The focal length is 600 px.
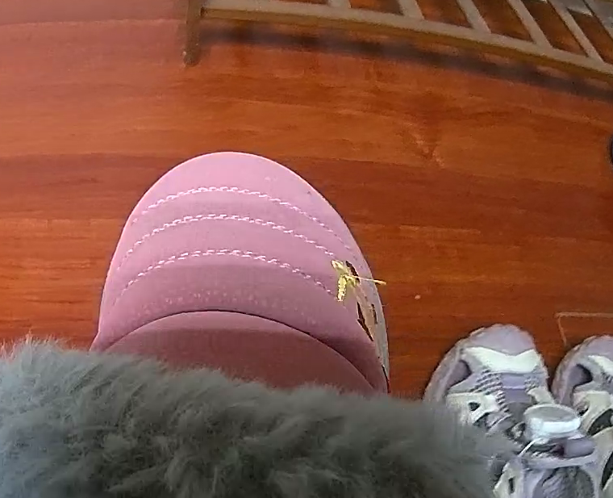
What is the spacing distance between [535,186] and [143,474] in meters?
0.48

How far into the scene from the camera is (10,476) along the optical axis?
6.6 centimetres

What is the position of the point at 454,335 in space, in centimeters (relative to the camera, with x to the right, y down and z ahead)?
(9.7, 5.4, 38.6)

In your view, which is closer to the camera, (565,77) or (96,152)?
(96,152)

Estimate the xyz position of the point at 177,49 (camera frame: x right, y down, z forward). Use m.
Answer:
(-0.110, -0.179, 0.510)

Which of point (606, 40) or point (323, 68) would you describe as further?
point (606, 40)

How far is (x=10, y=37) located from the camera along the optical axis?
0.49m

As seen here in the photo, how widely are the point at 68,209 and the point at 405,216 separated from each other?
23.6 cm

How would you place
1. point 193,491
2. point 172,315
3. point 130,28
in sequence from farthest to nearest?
point 130,28 > point 172,315 > point 193,491

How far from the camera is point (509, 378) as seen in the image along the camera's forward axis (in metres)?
0.33

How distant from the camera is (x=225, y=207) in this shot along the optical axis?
14.0cm

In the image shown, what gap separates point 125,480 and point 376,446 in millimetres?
34

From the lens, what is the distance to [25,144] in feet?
1.36

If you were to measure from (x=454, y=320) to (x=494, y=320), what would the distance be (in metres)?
0.03

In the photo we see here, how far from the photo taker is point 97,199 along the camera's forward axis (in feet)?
1.30

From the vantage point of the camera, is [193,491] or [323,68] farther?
[323,68]

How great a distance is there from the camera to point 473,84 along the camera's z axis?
563 millimetres

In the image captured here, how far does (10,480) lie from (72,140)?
40.0 cm

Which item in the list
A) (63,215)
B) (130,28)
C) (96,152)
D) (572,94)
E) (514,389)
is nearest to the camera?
(514,389)

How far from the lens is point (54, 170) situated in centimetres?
40.4

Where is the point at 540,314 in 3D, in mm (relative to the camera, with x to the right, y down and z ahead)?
(168, 43, 412)

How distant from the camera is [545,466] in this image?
25.0 centimetres

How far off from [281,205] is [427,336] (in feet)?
0.84
